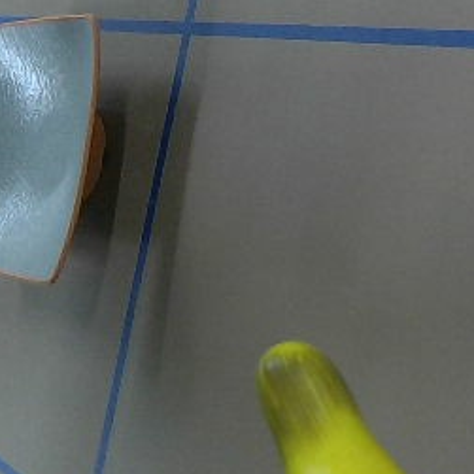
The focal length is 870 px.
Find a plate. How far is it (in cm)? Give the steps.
Pixel: (31, 152)
Endpoints: (9, 274), (50, 17)
Size in the image = √((50 - 9)² + (274 - 17)²) = 260 px
Actual size ≈ 21.2 cm
Depth = focal length × actual size / size in the image = 870 × 21.2 / 260 = 70.9 cm
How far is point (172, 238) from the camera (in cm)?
65.3
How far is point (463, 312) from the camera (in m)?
0.469
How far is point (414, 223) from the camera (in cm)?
50.0
